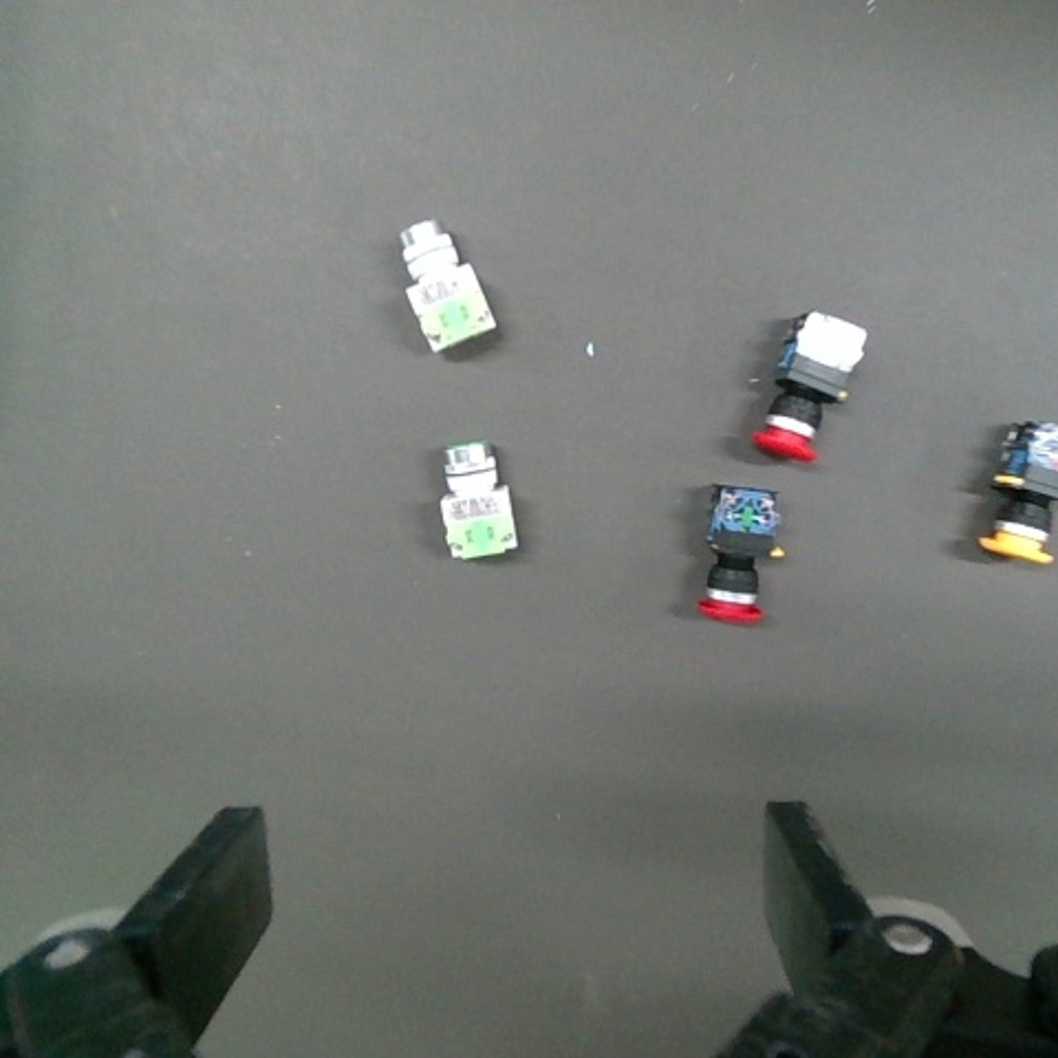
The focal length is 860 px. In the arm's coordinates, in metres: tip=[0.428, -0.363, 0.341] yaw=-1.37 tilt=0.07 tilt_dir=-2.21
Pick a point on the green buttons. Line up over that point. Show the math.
Green buttons: at (448, 294)
Where the gripper would land: (529, 565)
Offset right in the image ≈ -0.039 m
Offset up in the image ≈ 0.151 m
Image right, in the arm's axes = (cos(yaw), sin(yaw)) = (cos(-1.37), sin(-1.37)) = (0.199, -0.980)
Image up, in the arm's axes = (-sin(yaw), cos(yaw)) = (0.980, 0.199)
Move = offset right * image right + offset up * image up = -0.039 * (0.199, -0.980) + 0.151 * (0.980, 0.199) = (0.140, 0.068) m
Target = tip + move = (0.428, -0.363) + (0.140, 0.068) = (0.568, -0.295) m
Length of the move = sqrt(0.140^2 + 0.068^2) = 0.156 m
Lined up already (within 0.02 m)? 0.156 >= 0.02, so no
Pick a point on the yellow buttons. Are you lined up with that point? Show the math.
Yellow buttons: at (1037, 490)
Where the gripper would land: (529, 565)
Offset right in the image ≈ 0.287 m
Offset up in the image ≈ 0.040 m
Image right, in the arm's axes = (cos(yaw), sin(yaw)) = (cos(-1.37), sin(-1.37)) = (0.199, -0.980)
Image up, in the arm's axes = (-sin(yaw), cos(yaw)) = (0.980, 0.199)
Move = offset right * image right + offset up * image up = 0.287 * (0.199, -0.980) + 0.040 * (0.980, 0.199) = (0.096, -0.273) m
Target = tip + move = (0.428, -0.363) + (0.096, -0.273) = (0.524, -0.636) m
Length of the move = sqrt(0.096^2 + (-0.273)^2) = 0.289 m
Lined up (within 0.02 m)? 0.289 >= 0.02, so no
